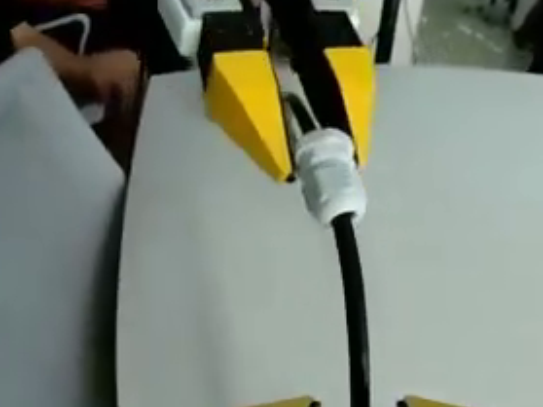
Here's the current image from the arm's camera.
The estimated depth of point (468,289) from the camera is 31 centimetres.
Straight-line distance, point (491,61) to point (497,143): 289 centimetres.
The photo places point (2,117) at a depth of 27 centimetres.
